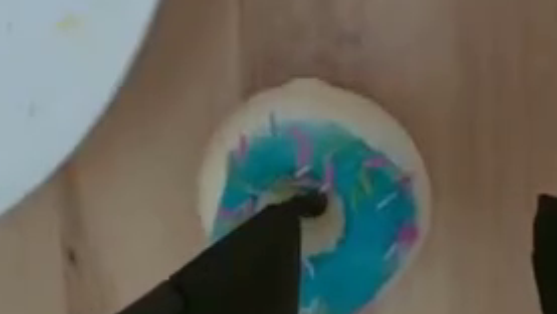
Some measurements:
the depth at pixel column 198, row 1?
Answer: ~0.146 metres
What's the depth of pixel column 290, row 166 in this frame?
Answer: ~0.135 metres
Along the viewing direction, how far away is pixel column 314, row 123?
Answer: ~0.135 metres
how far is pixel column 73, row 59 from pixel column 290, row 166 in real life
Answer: ~0.049 metres
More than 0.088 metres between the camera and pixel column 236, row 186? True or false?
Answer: True
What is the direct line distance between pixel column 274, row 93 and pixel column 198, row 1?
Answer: ~0.028 metres
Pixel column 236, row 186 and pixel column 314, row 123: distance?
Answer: ~0.021 metres
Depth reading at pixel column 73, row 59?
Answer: ~0.136 metres
